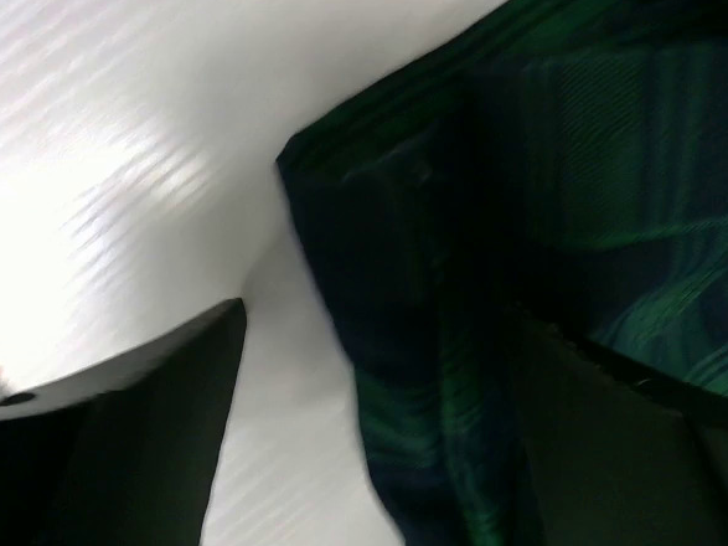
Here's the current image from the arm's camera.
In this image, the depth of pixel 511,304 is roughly 13 cm.
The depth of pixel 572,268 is 11 cm.
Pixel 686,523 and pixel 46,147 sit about 17 cm from each other.
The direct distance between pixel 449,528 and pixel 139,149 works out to 17 cm.
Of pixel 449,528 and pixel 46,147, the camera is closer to pixel 46,147.
